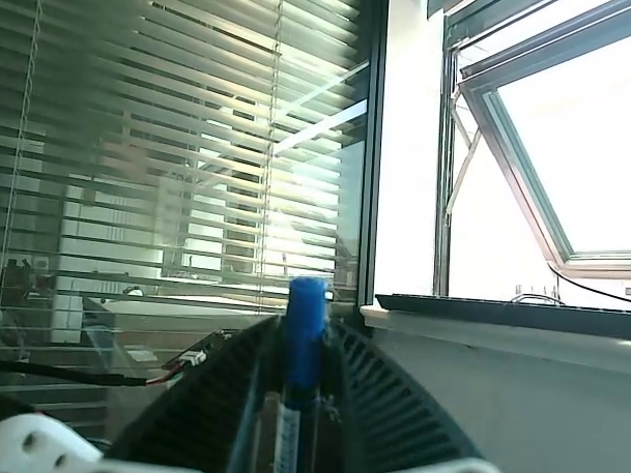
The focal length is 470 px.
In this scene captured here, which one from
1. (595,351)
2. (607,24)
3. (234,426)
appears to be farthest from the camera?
(607,24)

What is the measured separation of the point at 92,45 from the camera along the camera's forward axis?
2.086ft

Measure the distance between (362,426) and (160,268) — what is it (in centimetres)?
61.6

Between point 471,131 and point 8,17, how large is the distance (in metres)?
0.79

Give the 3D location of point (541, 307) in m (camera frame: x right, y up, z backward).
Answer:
(0.232, -0.074, -0.475)

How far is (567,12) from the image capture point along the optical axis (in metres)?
0.77

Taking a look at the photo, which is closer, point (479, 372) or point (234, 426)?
point (234, 426)

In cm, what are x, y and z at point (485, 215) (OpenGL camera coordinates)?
(35.1, 4.3, -95.7)

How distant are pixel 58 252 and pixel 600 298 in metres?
0.95

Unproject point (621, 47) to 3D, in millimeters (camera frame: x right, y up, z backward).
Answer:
(493, 306, -742)

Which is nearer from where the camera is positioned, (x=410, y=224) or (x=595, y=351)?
(x=595, y=351)

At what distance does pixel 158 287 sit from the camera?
2.157 ft

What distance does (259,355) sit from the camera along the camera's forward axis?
108 millimetres

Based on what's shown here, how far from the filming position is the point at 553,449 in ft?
1.60

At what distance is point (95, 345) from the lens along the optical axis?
61.5 cm

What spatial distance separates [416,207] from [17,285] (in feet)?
2.08

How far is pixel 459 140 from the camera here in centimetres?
93.6

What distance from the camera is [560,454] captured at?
0.48 m

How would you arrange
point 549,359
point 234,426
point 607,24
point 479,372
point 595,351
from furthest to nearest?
1. point 607,24
2. point 479,372
3. point 549,359
4. point 595,351
5. point 234,426

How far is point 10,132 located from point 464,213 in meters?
0.76

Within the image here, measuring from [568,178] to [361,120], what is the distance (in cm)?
43.4

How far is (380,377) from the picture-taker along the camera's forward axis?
0.10 meters

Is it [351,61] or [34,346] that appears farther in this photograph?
[351,61]
